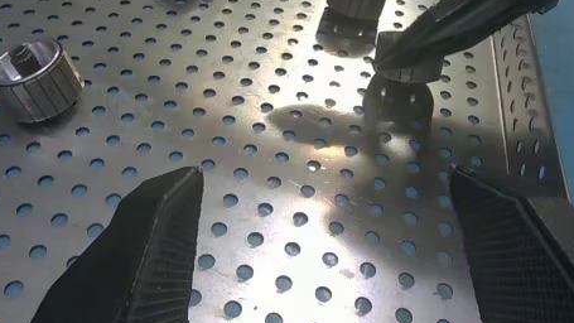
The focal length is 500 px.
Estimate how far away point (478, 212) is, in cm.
9.0
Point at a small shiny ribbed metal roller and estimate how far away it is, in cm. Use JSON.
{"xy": [34, 78], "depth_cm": 20.3}
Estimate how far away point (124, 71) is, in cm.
25.3
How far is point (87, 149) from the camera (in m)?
0.212
